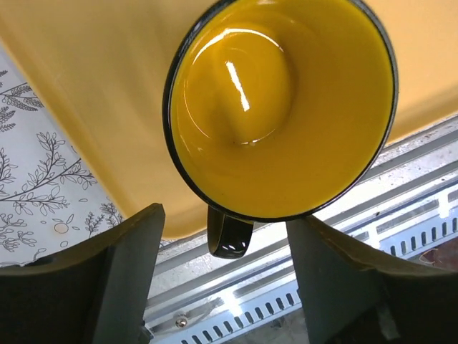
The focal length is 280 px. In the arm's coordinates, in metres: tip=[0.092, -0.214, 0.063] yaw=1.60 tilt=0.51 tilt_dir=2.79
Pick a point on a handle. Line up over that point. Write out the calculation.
Handle: pixel (230, 233)
Spot straight below the gripper: (223, 210)
Error right in the image ≈ 0.002 m
Error up in the image ≈ -0.008 m
Image right, in the arm's axes = (cos(yaw), sin(yaw)) = (cos(1.60), sin(1.60)) = (-0.029, 1.000)
Image up, in the arm's axes = (-sin(yaw), cos(yaw)) = (-1.000, -0.029)
Move = error right × image right + error up × image up = 0.002 × (-0.029, 1.000) + (-0.008) × (-1.000, -0.029) = (0.008, 0.002) m
Target = tip + move = (0.092, -0.214) + (0.008, 0.002) = (0.100, -0.212) m
Length of the move = √(0.008² + 0.002²) = 0.008 m
Lined up before moving (within 0.02 m)? 0.008 < 0.02, so yes
